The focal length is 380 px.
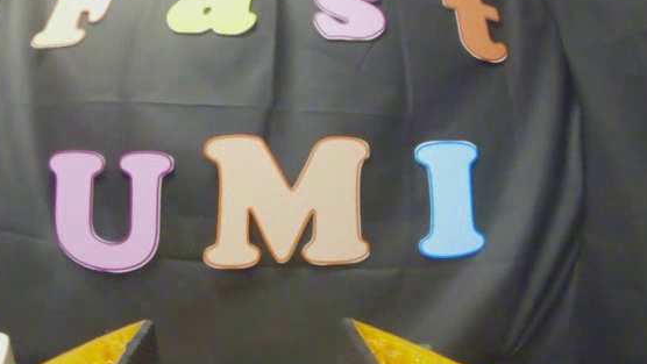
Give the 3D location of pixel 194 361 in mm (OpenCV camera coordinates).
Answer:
(-264, 455, 715)

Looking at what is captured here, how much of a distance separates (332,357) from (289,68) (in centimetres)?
76.3

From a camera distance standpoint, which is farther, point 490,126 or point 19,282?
point 490,126

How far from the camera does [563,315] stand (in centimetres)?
84.4

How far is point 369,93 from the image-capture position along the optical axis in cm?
86.9

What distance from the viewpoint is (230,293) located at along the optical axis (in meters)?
0.75

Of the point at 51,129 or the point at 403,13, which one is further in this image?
the point at 403,13

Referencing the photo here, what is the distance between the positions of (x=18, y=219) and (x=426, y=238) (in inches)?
37.33

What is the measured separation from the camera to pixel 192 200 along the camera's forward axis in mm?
762

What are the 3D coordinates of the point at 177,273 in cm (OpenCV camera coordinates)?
(-30.0, 22.4, 73.5)

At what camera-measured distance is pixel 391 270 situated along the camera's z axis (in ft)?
2.66

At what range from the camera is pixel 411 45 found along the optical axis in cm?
91.3

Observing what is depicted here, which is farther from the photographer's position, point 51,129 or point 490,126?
point 490,126

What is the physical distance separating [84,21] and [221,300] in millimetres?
899

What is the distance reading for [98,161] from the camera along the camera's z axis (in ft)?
2.41

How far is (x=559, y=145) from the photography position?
2.996 ft

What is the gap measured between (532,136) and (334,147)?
553mm

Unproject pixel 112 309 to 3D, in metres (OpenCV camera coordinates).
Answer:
(-0.448, 0.328, 0.696)

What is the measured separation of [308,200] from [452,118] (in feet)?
1.39

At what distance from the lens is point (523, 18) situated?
3.275ft

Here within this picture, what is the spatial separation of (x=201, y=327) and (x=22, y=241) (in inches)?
18.95
